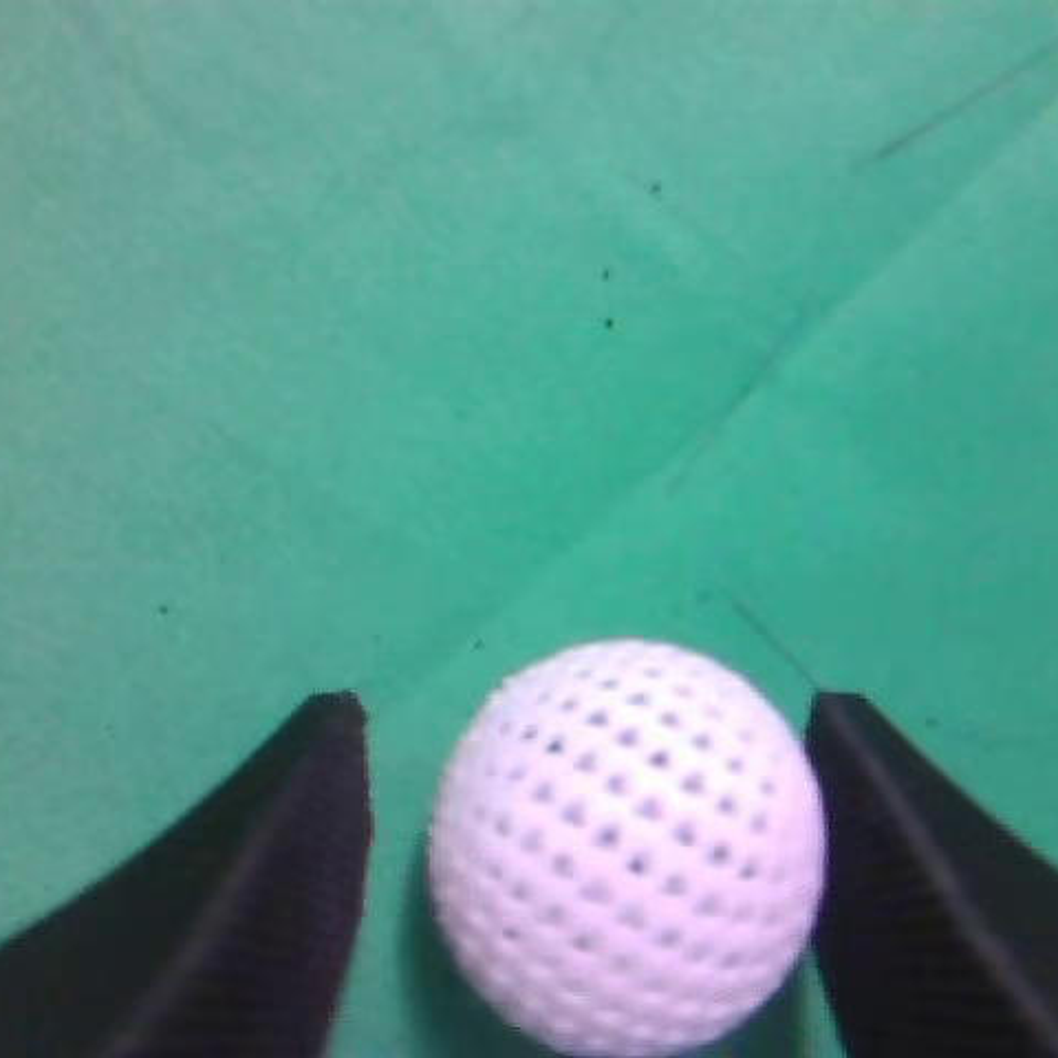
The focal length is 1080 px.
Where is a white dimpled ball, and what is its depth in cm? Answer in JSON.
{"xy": [629, 843], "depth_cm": 9.6}
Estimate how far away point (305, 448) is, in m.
0.13
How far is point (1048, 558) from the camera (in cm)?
14.0
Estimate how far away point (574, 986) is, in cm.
9.6
